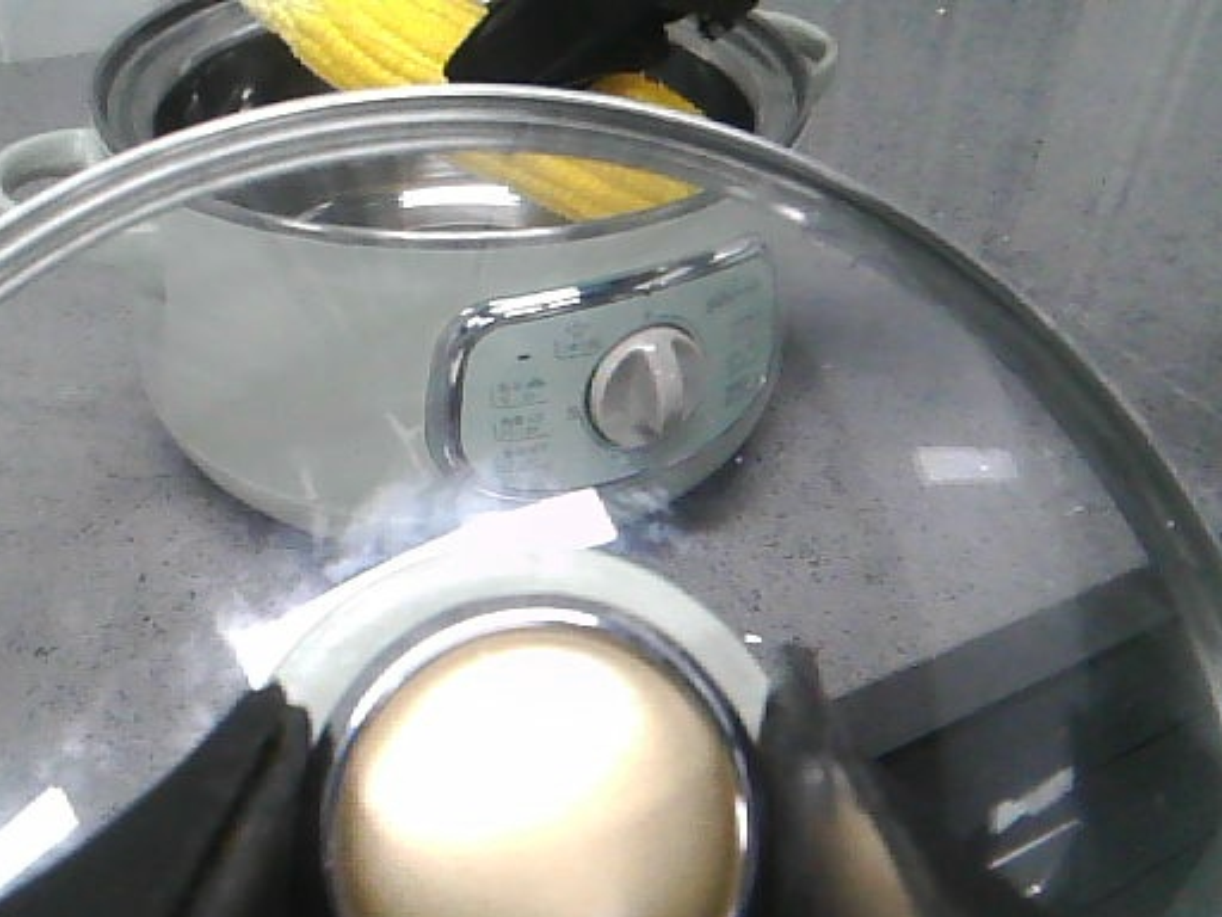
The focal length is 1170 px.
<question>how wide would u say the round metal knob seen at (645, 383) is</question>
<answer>4.1cm</answer>
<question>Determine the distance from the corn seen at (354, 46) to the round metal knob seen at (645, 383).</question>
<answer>15.3cm</answer>
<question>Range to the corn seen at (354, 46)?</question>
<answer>39.4cm</answer>
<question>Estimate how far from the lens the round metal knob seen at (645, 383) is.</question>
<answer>36.1cm</answer>
